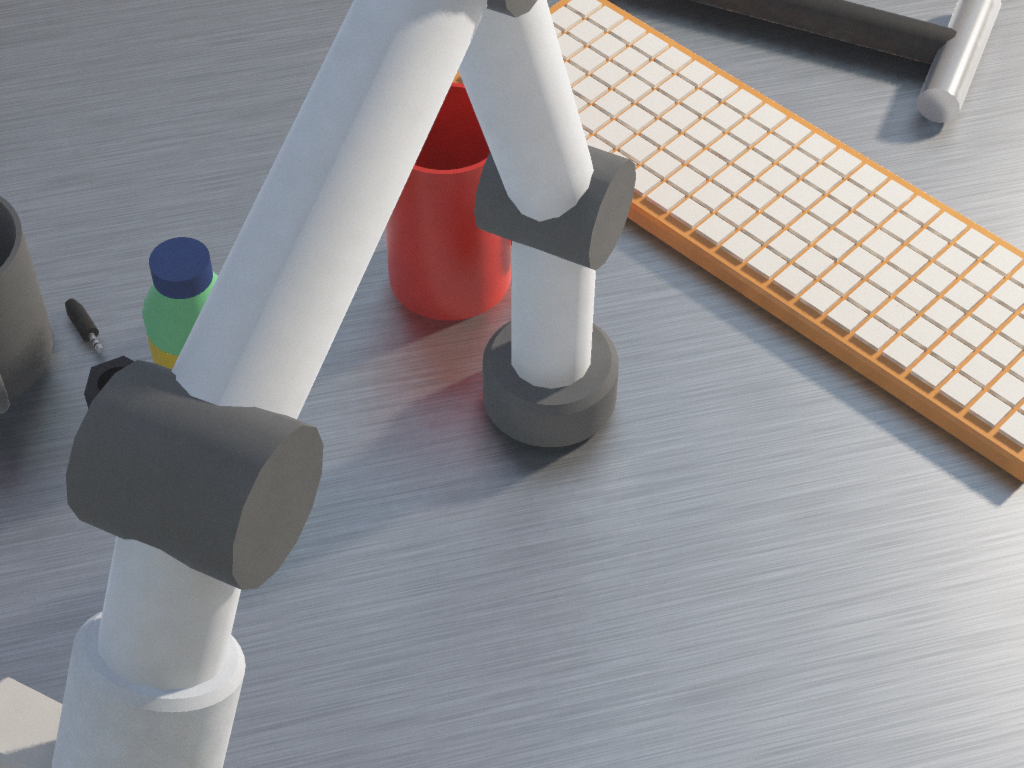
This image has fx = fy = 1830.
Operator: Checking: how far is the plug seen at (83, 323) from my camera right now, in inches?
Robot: Roughly 40.0 in from the viewpoint.
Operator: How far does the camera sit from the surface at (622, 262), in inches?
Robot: It's 41.7 in away.
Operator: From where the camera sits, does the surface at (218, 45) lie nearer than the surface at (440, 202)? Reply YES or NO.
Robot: NO.
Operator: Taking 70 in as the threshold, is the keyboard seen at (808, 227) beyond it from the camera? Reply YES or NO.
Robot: NO.
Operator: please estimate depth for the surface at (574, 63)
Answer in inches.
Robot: Its depth is about 45.1 in.
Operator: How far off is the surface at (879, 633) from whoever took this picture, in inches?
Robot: It's about 35.5 in away.
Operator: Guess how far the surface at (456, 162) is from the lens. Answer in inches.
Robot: Estimated at 40.5 in.
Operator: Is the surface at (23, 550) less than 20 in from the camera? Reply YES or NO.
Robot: NO.
